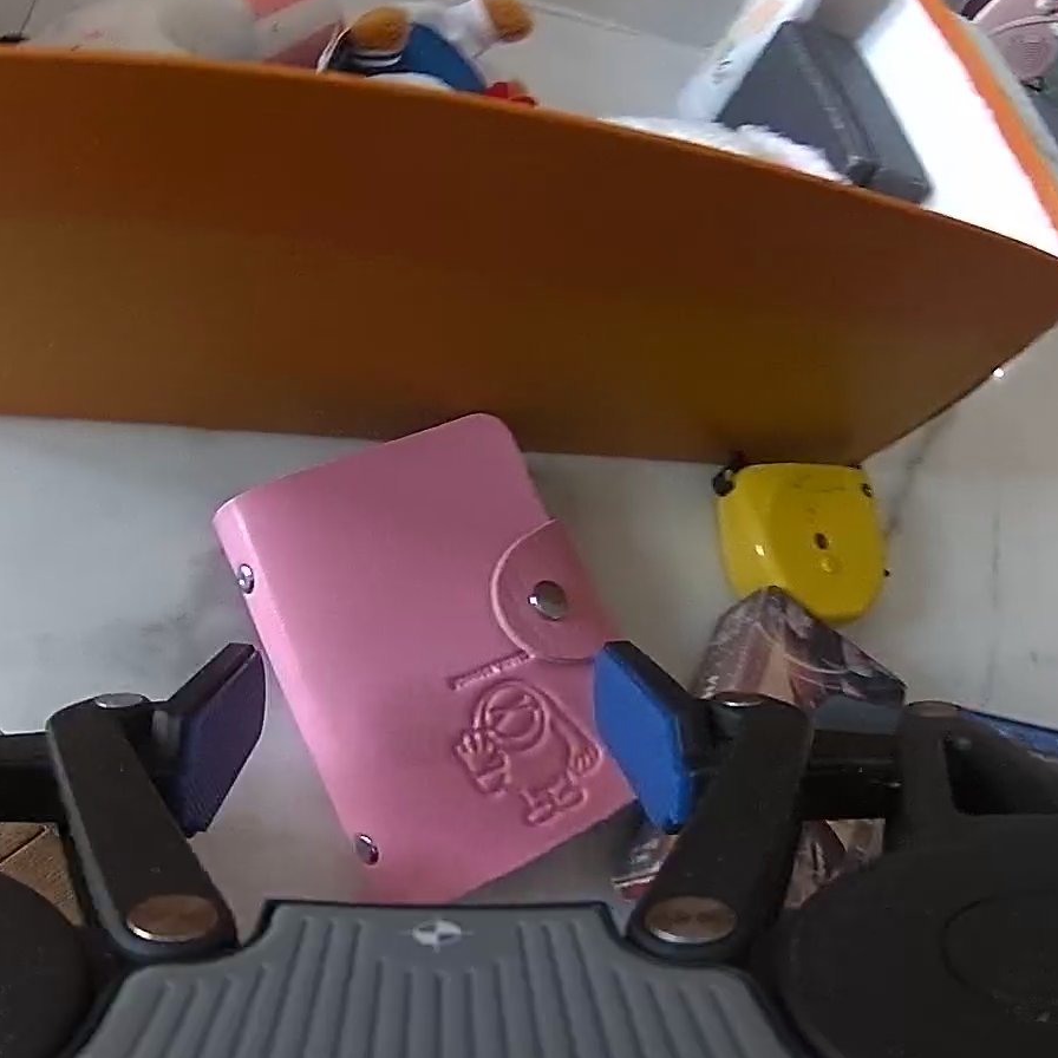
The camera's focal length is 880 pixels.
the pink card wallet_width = 7.5 cm
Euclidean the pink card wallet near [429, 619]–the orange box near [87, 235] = 10.8 cm
